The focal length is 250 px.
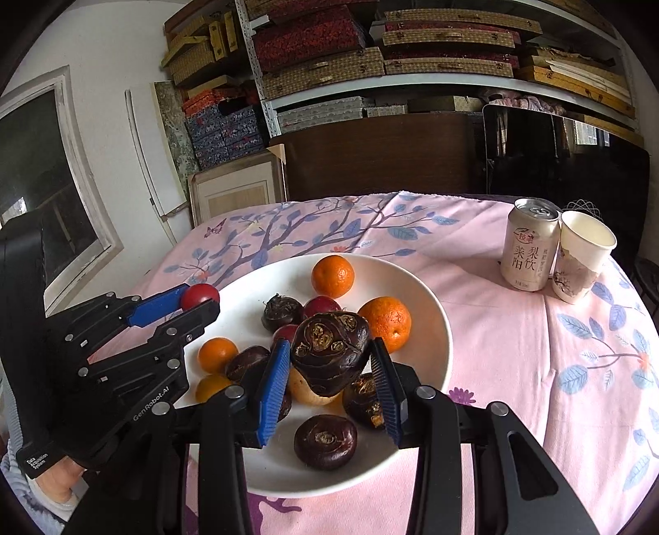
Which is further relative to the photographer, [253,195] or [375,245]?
[253,195]

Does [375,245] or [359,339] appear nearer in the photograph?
[359,339]

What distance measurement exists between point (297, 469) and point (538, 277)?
28.6cm

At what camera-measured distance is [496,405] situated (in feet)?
0.21

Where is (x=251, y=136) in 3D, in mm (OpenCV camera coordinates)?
(-412, -749, 1119)

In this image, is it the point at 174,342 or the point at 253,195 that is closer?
the point at 174,342

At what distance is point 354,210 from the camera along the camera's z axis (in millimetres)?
437

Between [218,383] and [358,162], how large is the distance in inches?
39.73

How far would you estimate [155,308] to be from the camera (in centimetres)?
15.3

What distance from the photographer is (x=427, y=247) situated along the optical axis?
0.32 metres

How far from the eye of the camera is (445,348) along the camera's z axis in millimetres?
166

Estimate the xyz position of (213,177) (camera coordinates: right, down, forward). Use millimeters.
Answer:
(-633, -551, 1176)

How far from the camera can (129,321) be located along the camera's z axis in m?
0.13

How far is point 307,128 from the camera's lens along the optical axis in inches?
38.09

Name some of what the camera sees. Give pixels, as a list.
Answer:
- dark brown water chestnut [330,352]

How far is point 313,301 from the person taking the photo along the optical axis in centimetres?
22.3

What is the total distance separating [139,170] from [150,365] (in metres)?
1.42
